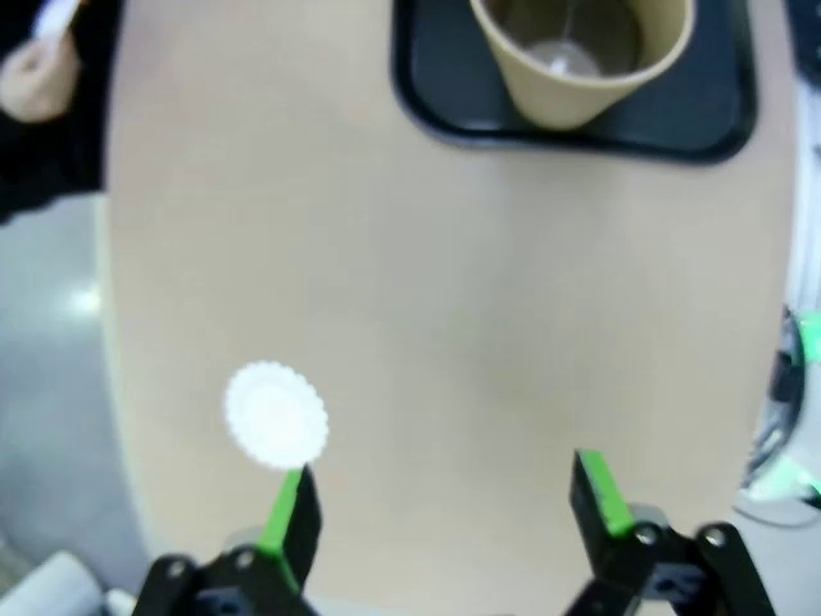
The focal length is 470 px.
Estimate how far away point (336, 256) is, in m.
0.347
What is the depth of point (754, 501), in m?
0.429
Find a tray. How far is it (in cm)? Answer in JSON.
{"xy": [436, 91], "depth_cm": 30.3}
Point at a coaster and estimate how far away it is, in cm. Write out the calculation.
Location: (275, 412)
Edge pixels: (234, 374), (317, 457)
Span in pixels = √((317 − 234)² + (457 − 374)²) = 117 px
Real span ≈ 10.3 cm
Distance = focal length × real span / span in pixels = 470 × 10.3 / 117 = 41.4 cm
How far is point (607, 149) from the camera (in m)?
0.283
